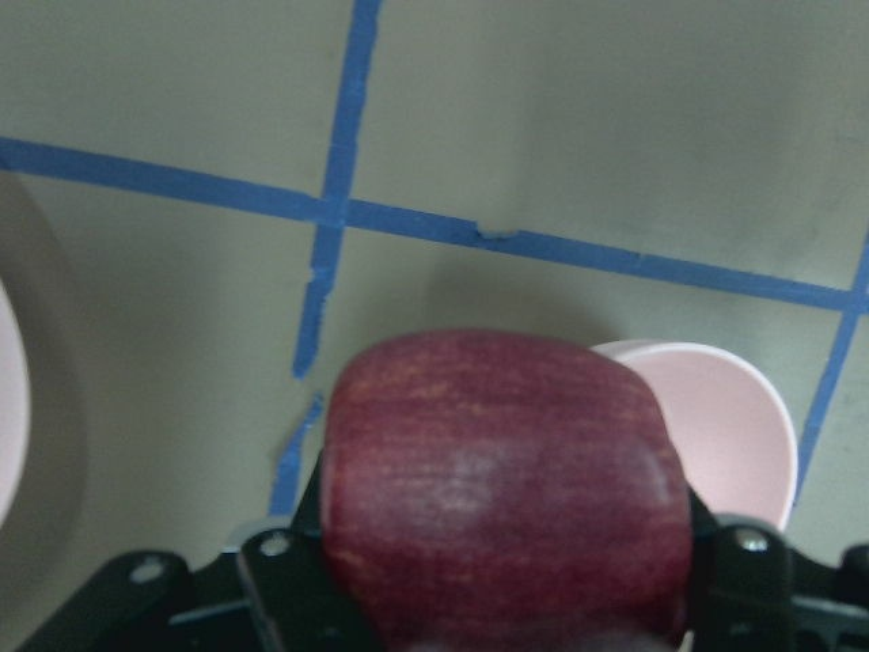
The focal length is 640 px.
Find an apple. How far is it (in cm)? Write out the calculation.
Location: (505, 510)
Opposite edges: (322, 491), (686, 491)
Apparent size = 686 − 322 = 364 px
True size ≈ 6.8 cm
Depth = focal length × true size ÷ apparent size = 640 × 6.8 ÷ 364 = 12.0 cm
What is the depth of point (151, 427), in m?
0.227
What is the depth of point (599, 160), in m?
0.247
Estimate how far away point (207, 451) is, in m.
0.234
